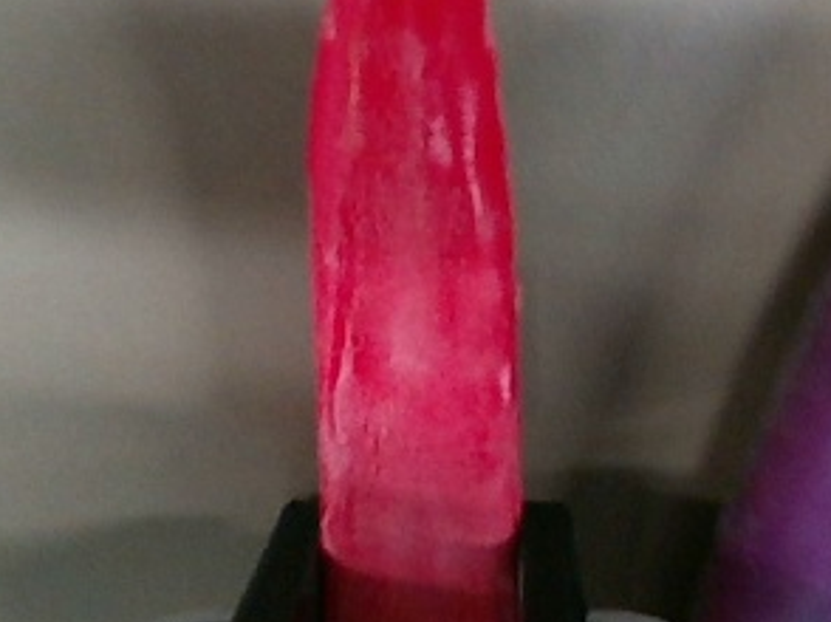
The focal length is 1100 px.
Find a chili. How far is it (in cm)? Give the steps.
Pixel: (419, 117)
Edges: (312, 229), (515, 226)
Size in the image = sqrt((515 - 312)^2 + (229 - 226)^2) = 203 px
True size ≈ 2.3 cm
Distance from the camera = focal length * true size / size in the image = 1100 * 2.3 / 203 = 12.5 cm
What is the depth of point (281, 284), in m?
0.148
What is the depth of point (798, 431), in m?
0.144
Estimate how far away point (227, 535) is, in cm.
15.7
